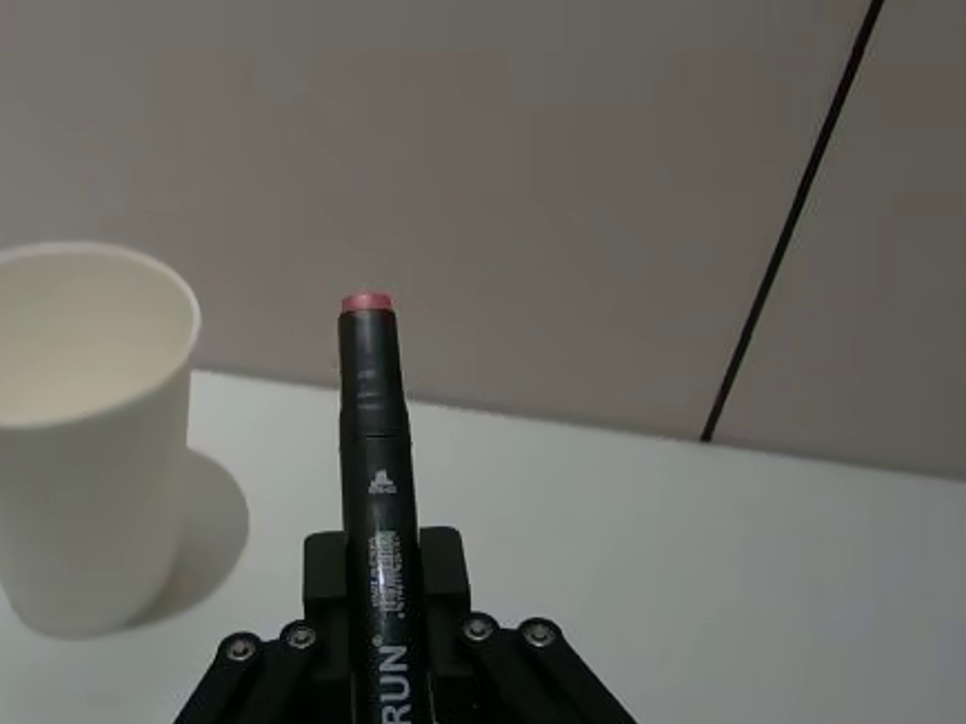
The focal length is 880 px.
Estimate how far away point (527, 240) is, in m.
0.34
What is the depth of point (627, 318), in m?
0.36
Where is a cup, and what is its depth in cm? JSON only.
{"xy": [67, 458], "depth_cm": 23.7}
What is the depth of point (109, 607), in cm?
29.1
